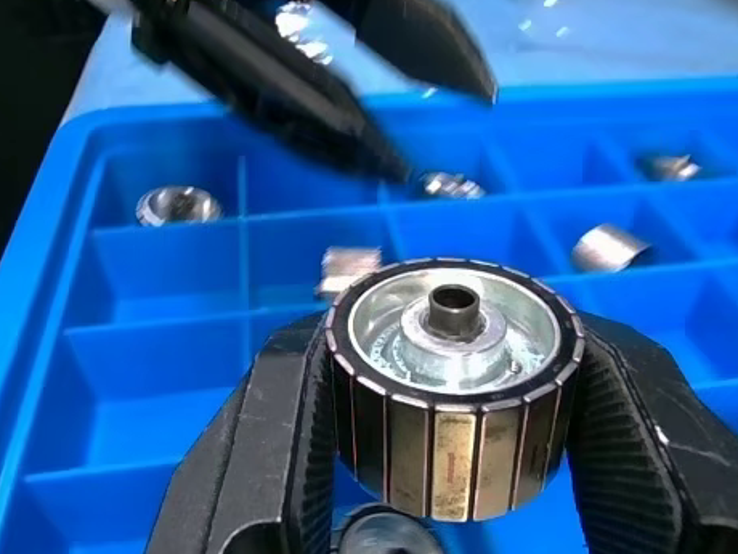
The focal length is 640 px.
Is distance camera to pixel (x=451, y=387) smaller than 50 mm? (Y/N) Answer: N
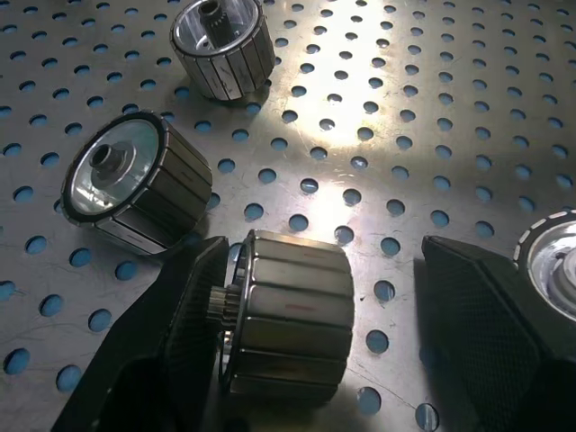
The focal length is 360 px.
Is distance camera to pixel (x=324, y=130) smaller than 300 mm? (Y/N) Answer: Y
